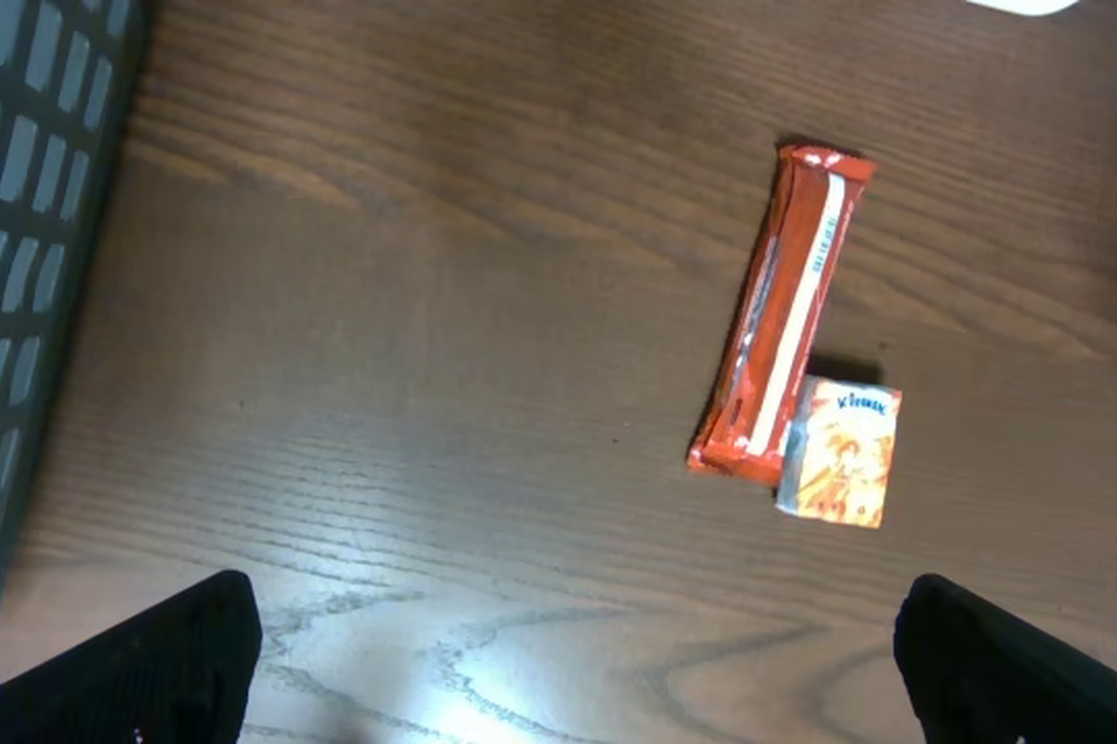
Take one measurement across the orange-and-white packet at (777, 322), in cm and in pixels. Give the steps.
Physical size ≈ 17.8 cm
Endpoints: (732, 473), (830, 149)
Size in pixels = √((830 - 732)² + (473 - 149)²) = 338 px
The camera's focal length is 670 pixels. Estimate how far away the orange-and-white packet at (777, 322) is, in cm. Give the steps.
Distance from the camera = focal length · physical size / size in pixels = 670 · 17.8 / 338 = 35.3 cm
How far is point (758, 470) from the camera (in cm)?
35.5
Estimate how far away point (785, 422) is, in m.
0.348
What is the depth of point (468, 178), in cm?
33.0
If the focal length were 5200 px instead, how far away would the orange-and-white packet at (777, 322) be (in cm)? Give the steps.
Distance from the camera = focal length · physical size / size in pixels = 5200 · 17.8 / 338 = 273.8 cm
